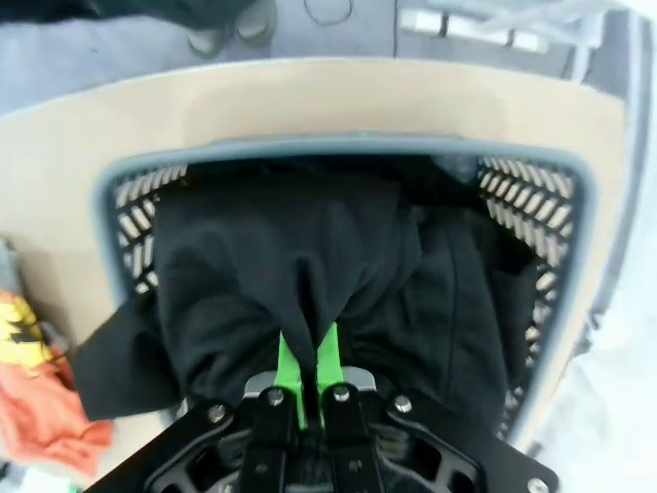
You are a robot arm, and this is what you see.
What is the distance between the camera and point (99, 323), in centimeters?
Depth: 31.4 centimeters.
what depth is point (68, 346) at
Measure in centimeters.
It's 32.8 centimeters away.
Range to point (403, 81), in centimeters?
Somewhere near 23.4 centimeters.
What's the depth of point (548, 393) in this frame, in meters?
Maybe 0.369 meters.
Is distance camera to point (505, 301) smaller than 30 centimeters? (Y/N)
Y.
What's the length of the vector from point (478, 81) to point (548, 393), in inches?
About 13.9 inches.
